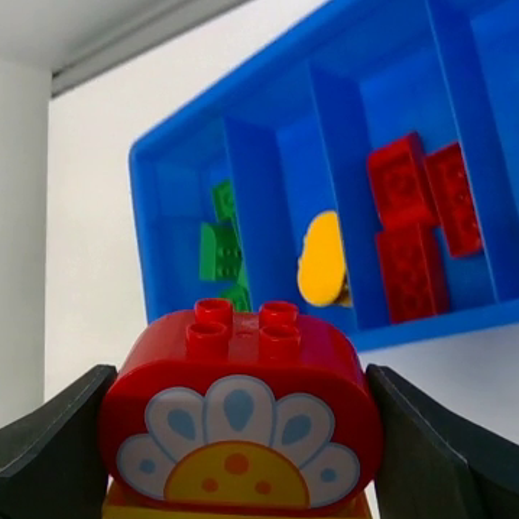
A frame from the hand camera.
width (the red lego at column 236, row 412):
5.8 cm
foreground pick, the red lego at column 236, row 412 vs the blue tray:
the red lego
